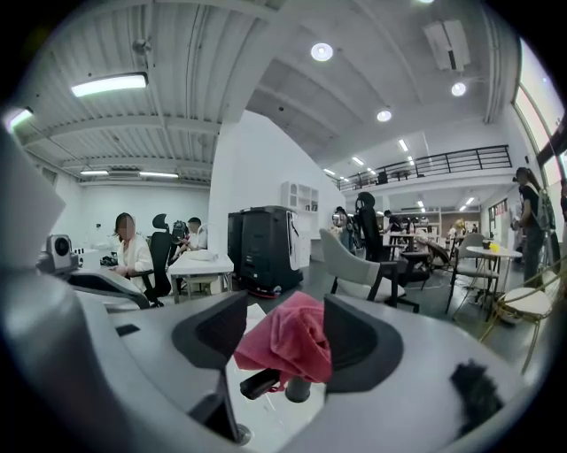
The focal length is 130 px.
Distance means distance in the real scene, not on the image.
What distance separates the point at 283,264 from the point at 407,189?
546.4 cm

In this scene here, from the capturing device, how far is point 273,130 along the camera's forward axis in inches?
111.73

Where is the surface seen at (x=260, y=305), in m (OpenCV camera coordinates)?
(-0.259, 0.768, 1.194)

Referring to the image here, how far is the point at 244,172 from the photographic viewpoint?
2.381m

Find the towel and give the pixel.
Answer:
(288, 341)

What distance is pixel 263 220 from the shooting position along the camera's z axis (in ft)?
4.696

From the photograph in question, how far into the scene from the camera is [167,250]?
106.5 cm

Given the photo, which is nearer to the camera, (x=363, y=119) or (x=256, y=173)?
(x=256, y=173)

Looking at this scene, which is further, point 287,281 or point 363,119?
point 363,119

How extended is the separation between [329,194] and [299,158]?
1.364 metres

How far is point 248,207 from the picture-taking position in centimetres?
244.9

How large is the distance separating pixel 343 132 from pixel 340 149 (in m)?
0.970

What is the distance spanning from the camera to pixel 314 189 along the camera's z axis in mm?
3261

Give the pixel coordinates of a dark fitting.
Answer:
[263,384]

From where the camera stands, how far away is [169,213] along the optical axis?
338.5 cm

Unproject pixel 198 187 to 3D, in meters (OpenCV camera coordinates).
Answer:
(-2.945, -1.382, 3.923)

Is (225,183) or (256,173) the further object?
(256,173)

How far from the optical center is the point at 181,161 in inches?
106.72

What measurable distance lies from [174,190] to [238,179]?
2.943m
